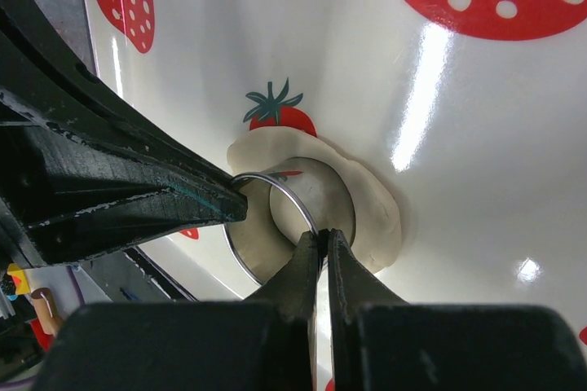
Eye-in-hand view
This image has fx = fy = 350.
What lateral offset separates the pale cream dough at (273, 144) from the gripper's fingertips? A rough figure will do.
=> Close to 0.03 m left.
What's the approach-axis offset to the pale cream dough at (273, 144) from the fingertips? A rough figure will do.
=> About 0.05 m, forward only.
